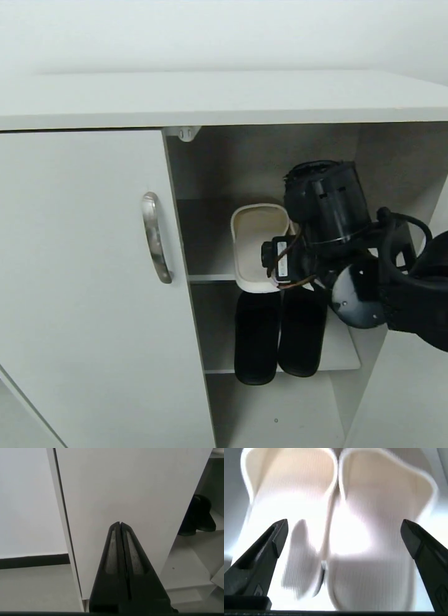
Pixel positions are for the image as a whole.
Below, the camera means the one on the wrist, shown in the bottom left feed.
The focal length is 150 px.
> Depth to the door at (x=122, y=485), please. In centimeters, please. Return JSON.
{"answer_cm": 24.4}
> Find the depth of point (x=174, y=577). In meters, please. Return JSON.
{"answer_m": 0.564}
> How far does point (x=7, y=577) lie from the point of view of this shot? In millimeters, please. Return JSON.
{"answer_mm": 671}
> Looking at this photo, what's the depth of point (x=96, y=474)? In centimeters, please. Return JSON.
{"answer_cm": 22.4}
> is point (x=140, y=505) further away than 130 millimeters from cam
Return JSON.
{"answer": true}
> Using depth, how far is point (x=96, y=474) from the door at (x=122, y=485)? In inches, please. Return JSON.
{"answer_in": 1.8}
